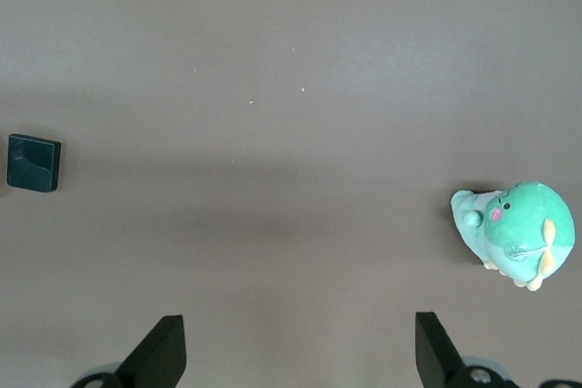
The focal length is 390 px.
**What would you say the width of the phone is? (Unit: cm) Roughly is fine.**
8 cm

